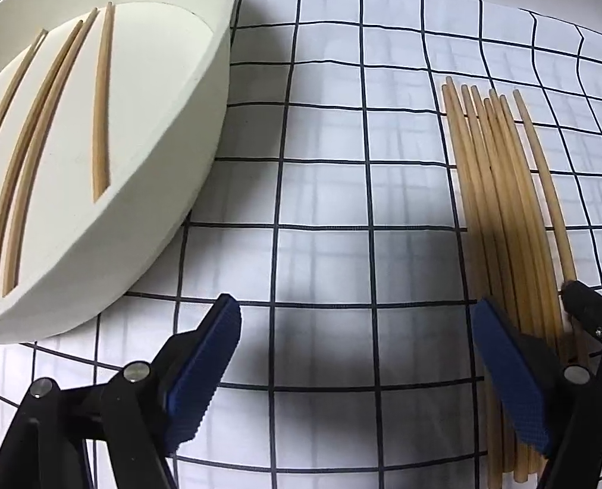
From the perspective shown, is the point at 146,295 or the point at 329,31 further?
the point at 329,31

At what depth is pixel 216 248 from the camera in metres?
0.181

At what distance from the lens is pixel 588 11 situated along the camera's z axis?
26.4 centimetres

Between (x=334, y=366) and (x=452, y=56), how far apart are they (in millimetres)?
222

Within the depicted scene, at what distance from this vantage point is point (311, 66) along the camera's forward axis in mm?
221

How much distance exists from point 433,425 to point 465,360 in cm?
3.5

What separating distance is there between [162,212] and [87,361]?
3.84 inches

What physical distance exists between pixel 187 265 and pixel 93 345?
7.1cm

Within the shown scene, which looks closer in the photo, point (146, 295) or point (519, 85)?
point (146, 295)

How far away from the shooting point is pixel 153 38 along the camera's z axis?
210mm

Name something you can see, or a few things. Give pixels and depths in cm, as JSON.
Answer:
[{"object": "white checked cloth", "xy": [347, 115], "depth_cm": 20.7}, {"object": "cream oval basin", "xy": [192, 138], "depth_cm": 13.5}]

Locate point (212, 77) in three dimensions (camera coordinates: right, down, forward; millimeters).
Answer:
(-37, -64, 129)

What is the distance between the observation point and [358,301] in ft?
0.556

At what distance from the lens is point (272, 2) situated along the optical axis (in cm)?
23.3

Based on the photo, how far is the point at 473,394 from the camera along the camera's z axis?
0.493 ft

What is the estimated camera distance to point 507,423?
142 millimetres

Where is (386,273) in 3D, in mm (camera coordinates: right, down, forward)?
(41, 14, 174)

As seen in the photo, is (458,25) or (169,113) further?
(458,25)
